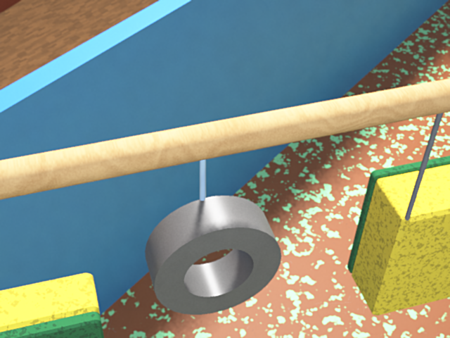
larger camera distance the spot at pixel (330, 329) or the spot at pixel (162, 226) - the spot at pixel (330, 329)
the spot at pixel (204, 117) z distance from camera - 0.677 meters
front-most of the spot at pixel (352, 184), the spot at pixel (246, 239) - the spot at pixel (246, 239)
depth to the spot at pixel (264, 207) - 0.803 meters
